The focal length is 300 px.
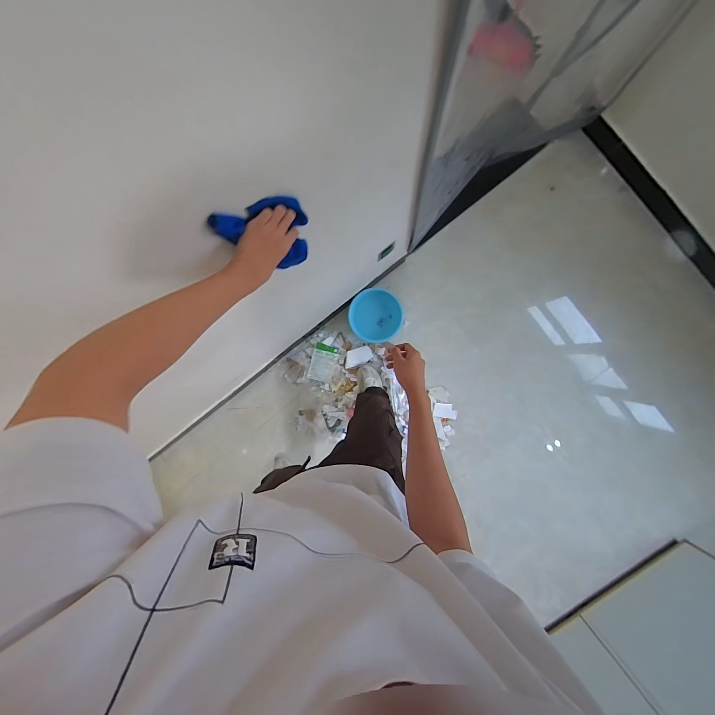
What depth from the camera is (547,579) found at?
1455 millimetres

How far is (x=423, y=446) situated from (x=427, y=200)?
0.98m

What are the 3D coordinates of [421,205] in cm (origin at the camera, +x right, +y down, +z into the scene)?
(24.3, -57.4, 114.2)

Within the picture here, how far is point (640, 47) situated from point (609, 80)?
10.8 centimetres

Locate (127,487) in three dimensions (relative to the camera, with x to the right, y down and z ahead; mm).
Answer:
(-179, 101, 236)

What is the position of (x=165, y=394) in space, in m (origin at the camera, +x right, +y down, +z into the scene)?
(-0.838, 0.160, 1.322)

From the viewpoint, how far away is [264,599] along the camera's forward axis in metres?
0.22

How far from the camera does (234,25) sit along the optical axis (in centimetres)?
40.6

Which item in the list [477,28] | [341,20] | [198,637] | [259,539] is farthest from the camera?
[477,28]

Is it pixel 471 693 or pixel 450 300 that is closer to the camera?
pixel 471 693

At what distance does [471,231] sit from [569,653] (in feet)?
6.73

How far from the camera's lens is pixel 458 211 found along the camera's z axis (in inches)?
58.65

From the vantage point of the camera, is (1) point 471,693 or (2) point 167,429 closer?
(1) point 471,693

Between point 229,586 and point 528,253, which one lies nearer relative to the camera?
point 229,586

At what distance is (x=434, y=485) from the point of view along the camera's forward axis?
1.517 feet

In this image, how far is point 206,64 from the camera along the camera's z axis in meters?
0.39

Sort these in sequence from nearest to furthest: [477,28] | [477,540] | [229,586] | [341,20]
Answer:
1. [229,586]
2. [341,20]
3. [477,28]
4. [477,540]

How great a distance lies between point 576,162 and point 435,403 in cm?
135.1

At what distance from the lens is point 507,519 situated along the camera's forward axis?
1568 millimetres

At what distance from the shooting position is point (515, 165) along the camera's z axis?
1.45 metres

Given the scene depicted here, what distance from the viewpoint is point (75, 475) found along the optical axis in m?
0.21

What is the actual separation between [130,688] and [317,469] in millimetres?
414

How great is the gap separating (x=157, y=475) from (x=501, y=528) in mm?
1754
